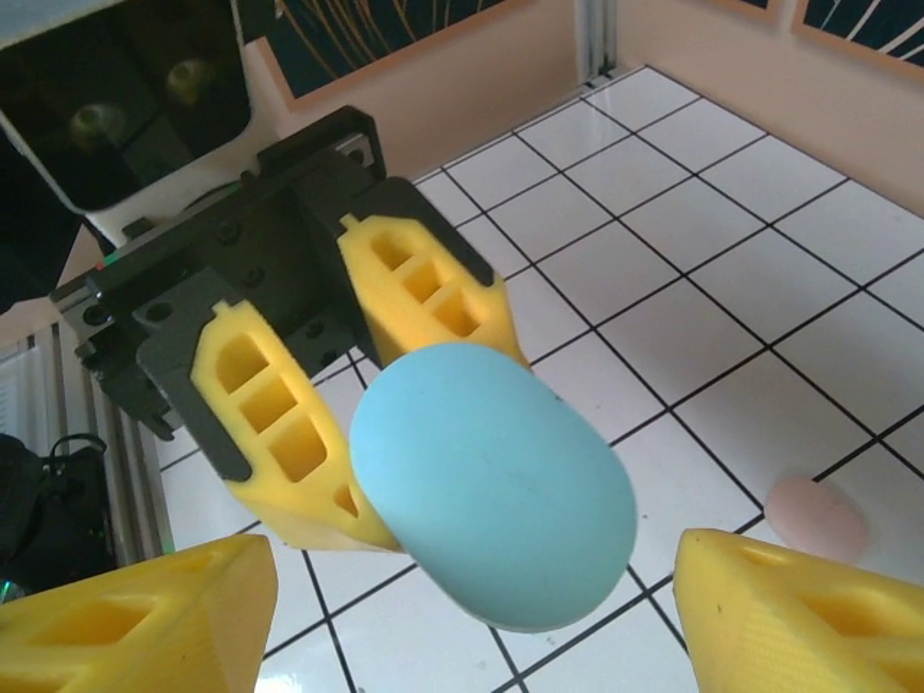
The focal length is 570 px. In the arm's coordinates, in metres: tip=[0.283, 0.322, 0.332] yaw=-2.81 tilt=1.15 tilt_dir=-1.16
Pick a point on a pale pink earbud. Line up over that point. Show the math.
Pale pink earbud: at (816, 517)
Going straight down, the gripper lands at: (479, 573)
Offset right in the picture ≈ 0.175 m
Offset up in the picture ≈ 0.111 m
Picture right, in the arm's axes = (cos(yaw), sin(yaw)) = (cos(-2.81), sin(-2.81)) = (-0.946, -0.326)
Picture up, in the arm's axes = (-sin(yaw), cos(yaw)) = (0.326, -0.946)
Move = offset right × picture right + offset up × picture up = 0.175 × (-0.946, -0.326) + 0.111 × (0.326, -0.946) = (-0.129, -0.162) m
Goal = tip + move = (0.283, 0.322) + (-0.129, -0.162) = (0.154, 0.160) m
Length of the move = √((-0.129)² + (-0.162)²) = 0.207 m
Lined up to begin with (within 0.02 m)? 0.207 ≥ 0.02, so no
